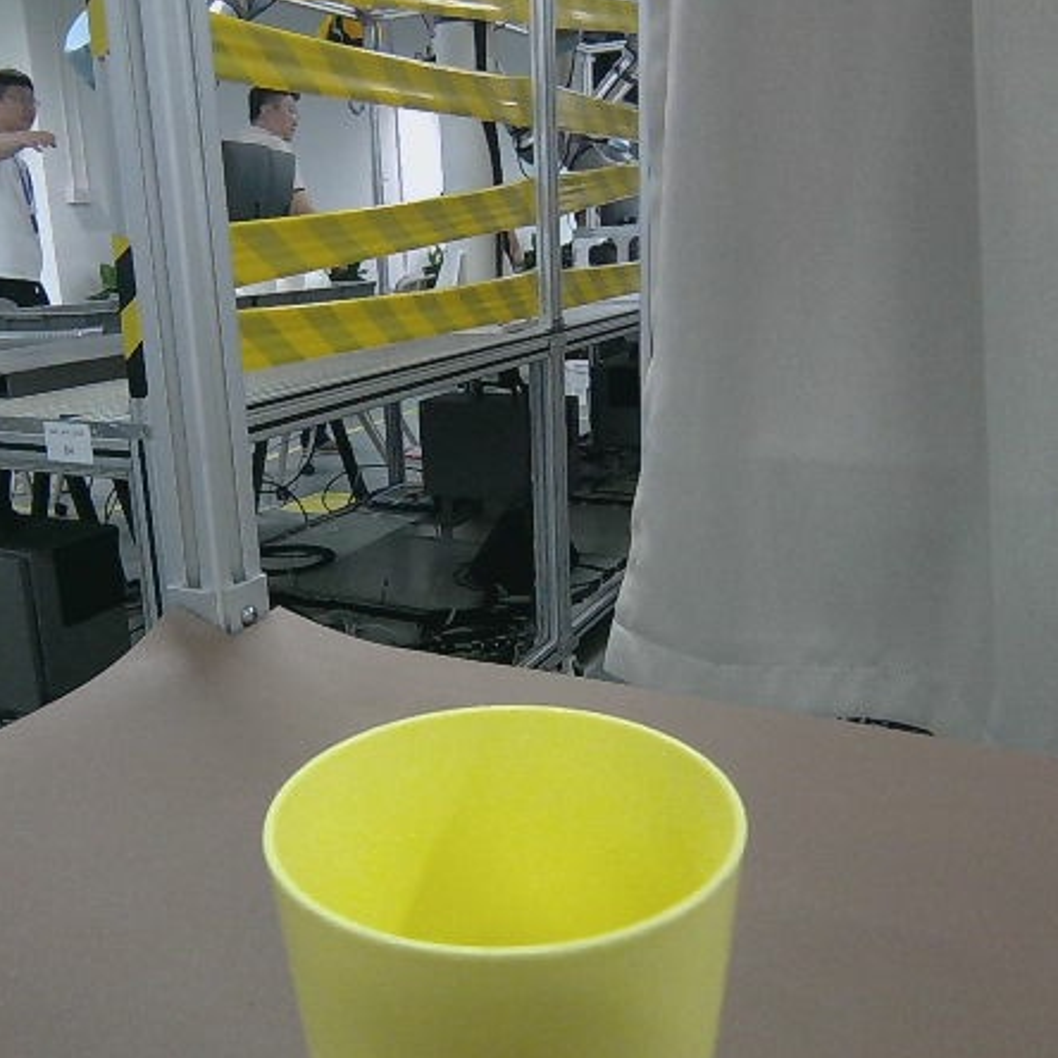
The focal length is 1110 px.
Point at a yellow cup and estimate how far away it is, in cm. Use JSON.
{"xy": [449, 954], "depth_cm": 14.8}
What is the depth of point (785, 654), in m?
1.026
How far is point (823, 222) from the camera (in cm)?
94.5
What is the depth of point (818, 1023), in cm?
26.0
